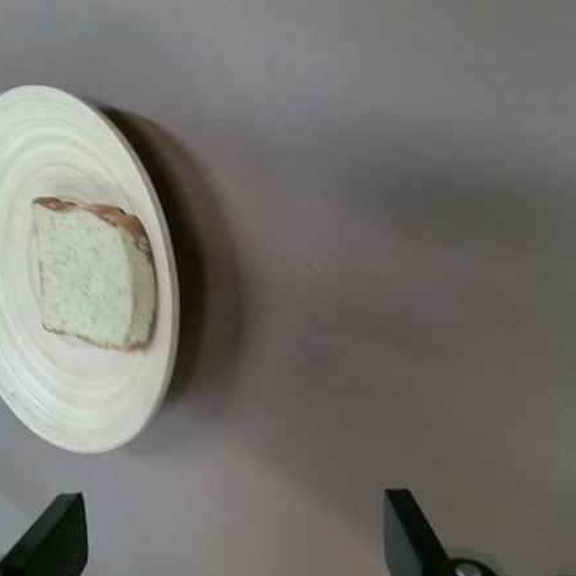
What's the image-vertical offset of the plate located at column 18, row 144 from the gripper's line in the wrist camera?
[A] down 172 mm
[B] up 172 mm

[B]

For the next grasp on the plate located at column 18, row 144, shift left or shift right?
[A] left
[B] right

[A]

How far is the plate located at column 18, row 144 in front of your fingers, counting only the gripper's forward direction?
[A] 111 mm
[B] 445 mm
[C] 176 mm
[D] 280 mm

[D]

